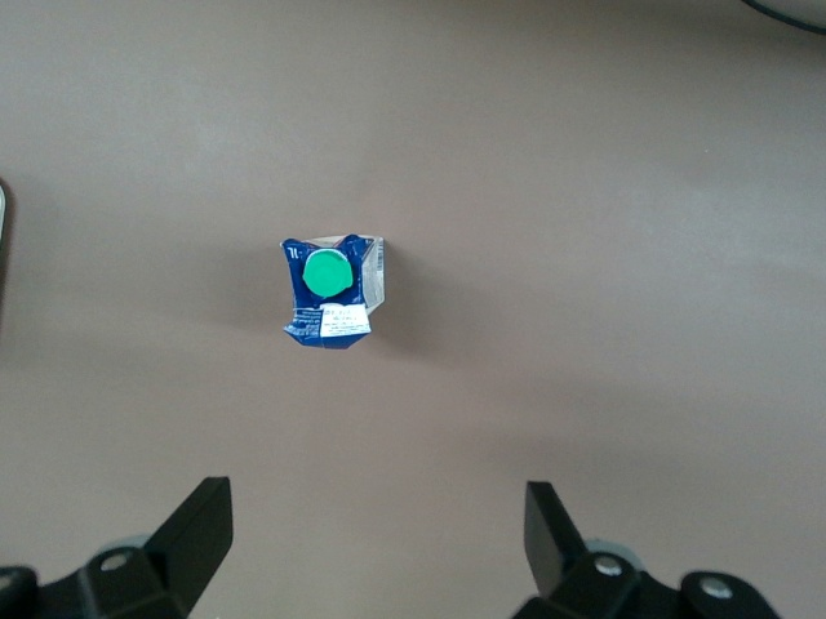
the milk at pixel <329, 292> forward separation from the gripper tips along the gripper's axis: 200mm
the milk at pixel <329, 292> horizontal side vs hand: left
